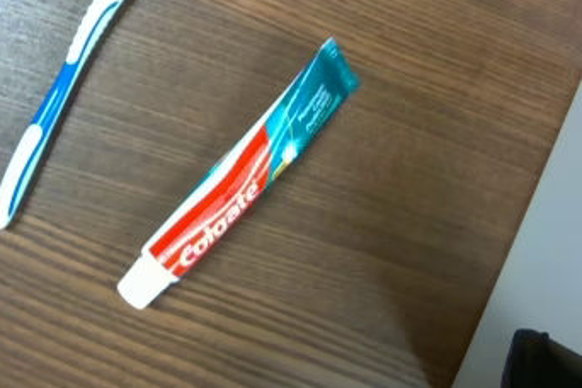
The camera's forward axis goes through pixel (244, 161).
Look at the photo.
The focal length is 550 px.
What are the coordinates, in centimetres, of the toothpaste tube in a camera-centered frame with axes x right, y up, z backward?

[0.0, -0.5, -23.7]

